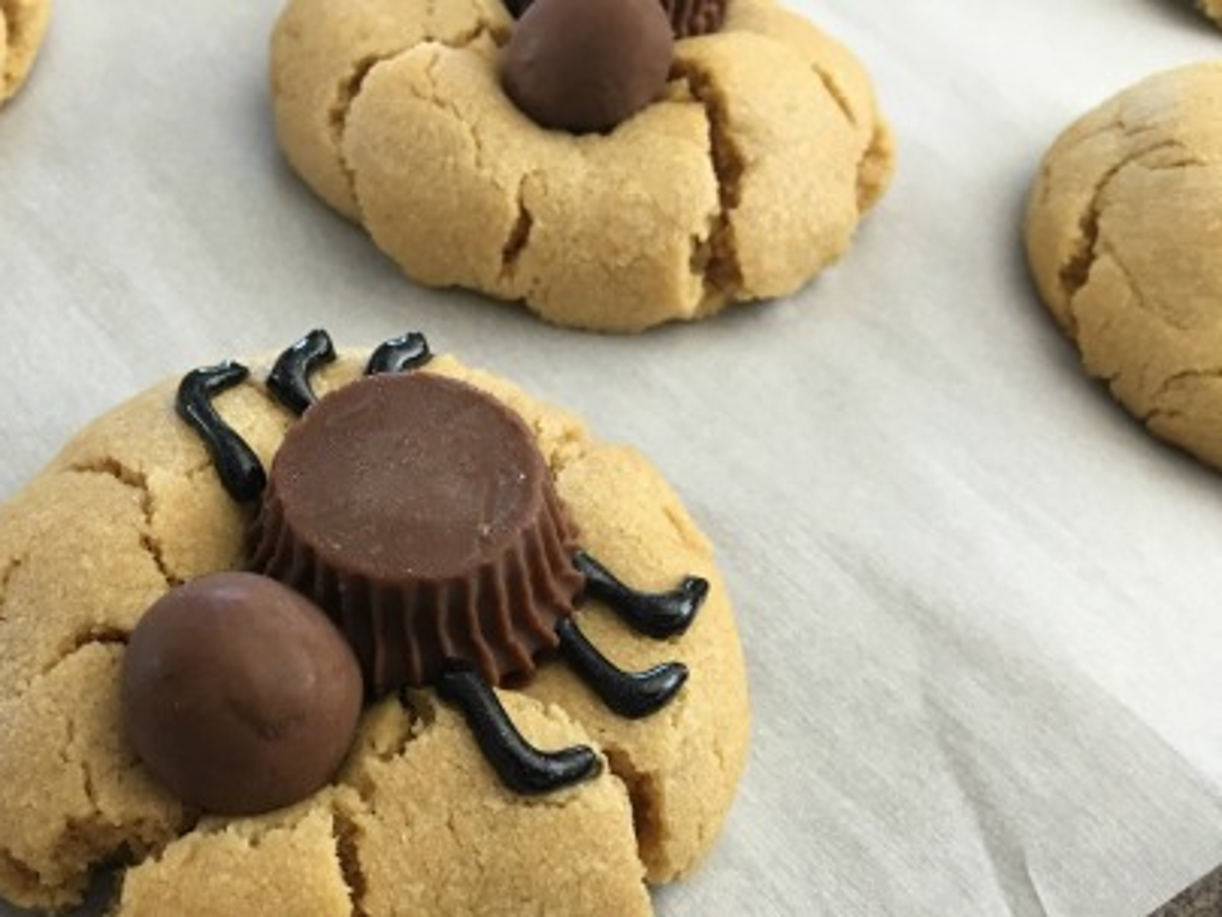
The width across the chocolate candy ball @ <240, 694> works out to 2.1 cm.
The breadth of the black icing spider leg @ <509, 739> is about 0.4 cm.
